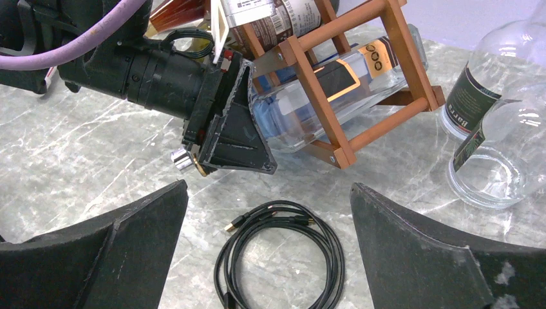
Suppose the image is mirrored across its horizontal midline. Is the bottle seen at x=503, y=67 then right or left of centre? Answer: right
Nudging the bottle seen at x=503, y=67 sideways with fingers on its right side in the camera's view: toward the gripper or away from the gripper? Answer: toward the gripper
